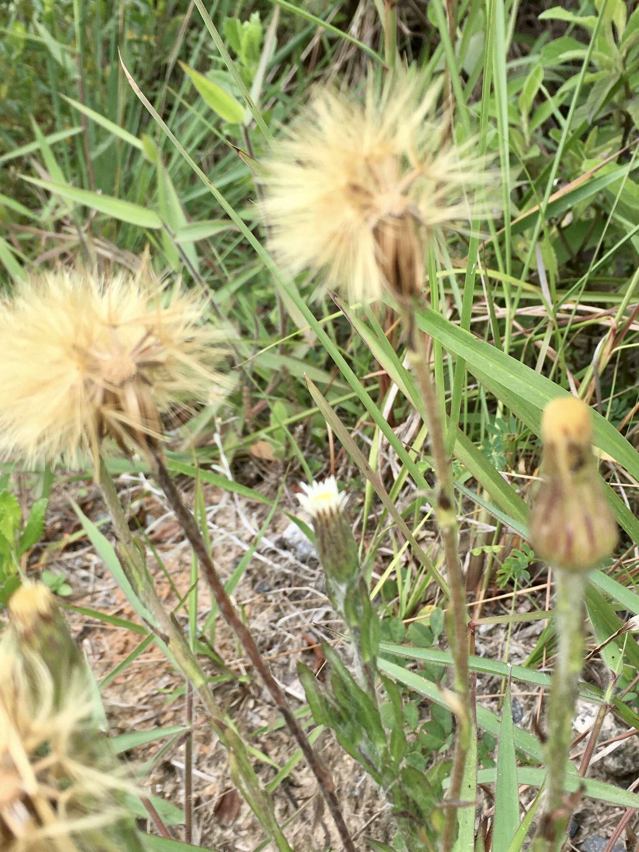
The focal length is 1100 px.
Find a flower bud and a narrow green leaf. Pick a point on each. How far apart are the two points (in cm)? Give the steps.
Flower bud: at (571, 493), depth ≈ 14.4 cm
Narrow green leaf: at (373, 480), depth ≈ 24.2 cm
Difference in the image plane ≈ 2.1 cm
Depth difference = 24.2 - 14.4 = 9.8 cm
Straight-line distance = sqrt(difference in the image plane^2 + depth difference^2) = sqrt(2.1^2 + 9.8^2) = 10.0 cm
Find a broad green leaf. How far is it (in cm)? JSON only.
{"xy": [102, 204], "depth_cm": 36.6}
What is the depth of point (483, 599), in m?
0.296
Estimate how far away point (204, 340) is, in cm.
19.3
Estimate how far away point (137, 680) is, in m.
0.329
